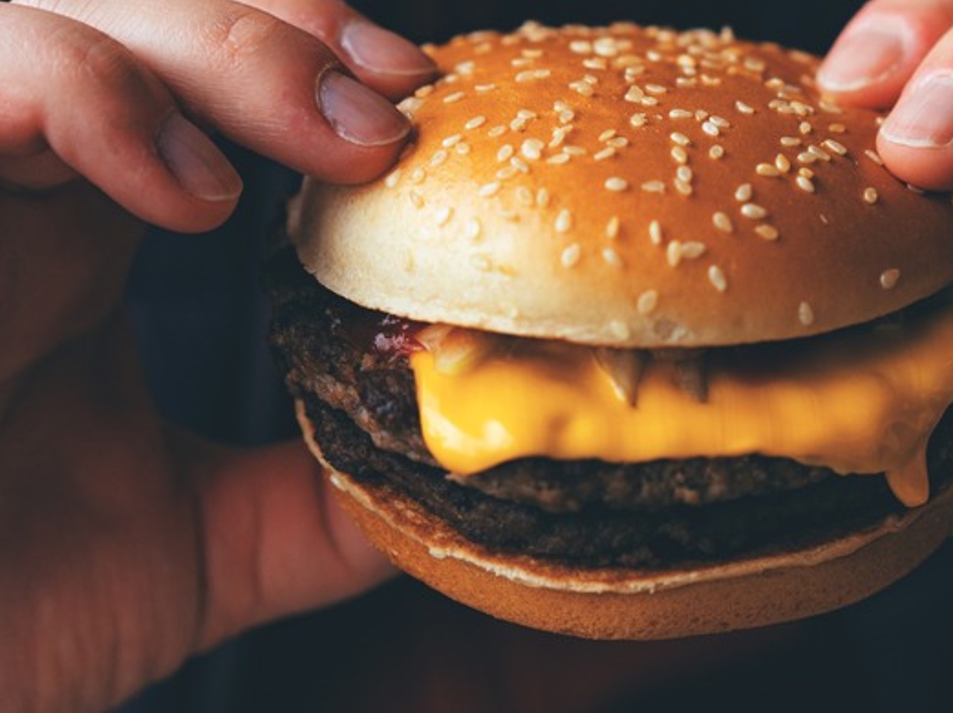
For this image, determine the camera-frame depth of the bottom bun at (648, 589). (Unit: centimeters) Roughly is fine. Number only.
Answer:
20
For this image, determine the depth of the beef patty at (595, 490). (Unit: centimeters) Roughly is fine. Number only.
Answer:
20
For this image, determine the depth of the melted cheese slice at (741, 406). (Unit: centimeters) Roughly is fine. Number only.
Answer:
19
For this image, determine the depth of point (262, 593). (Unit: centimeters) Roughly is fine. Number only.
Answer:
25
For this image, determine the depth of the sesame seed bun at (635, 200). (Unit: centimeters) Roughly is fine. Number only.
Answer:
19
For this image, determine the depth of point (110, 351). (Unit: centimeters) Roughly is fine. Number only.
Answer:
25
